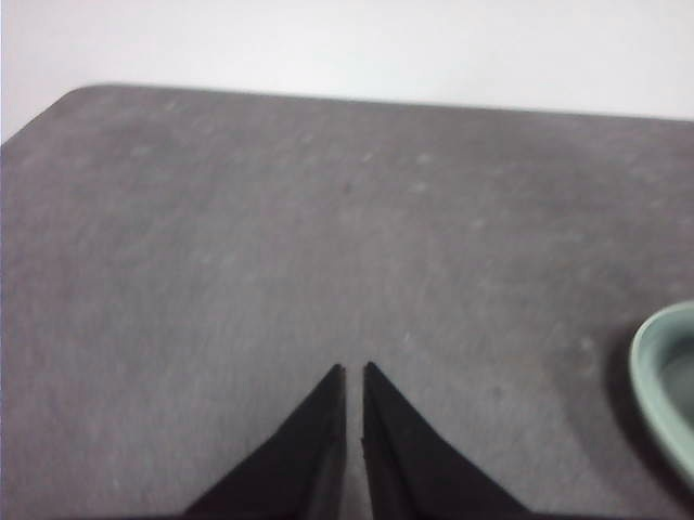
What's the distance to the spot at (399, 198) from the camera position (centimetres)? No need to be exact. Don't use digits.
Forty-eight centimetres.

Estimate depth: the spot at (386, 163). In centimetres, please. No need to be exact. Don't use digits.
Fifty-four centimetres.

Can you estimate how far the spot at (386, 163) is from the spot at (399, 198) (centimetres)? No need to be exact. Don't use digits.
Eight centimetres.

How far do you reckon the spot at (41, 477) is from the spot at (62, 462) (centimetres)? No need to be exact. Don't use digits.
One centimetre.

Compare the depth of the spot at (62, 462) and the spot at (295, 62). Which is farther?
The spot at (295, 62).

